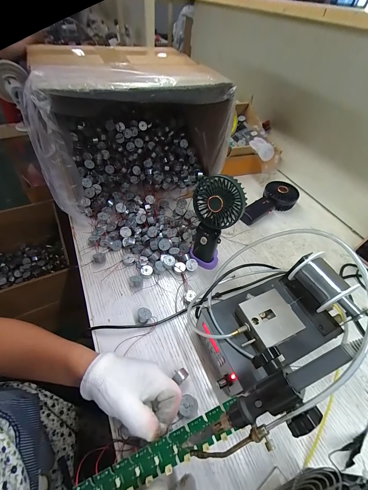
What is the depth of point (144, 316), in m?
0.36
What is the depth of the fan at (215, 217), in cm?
41.4
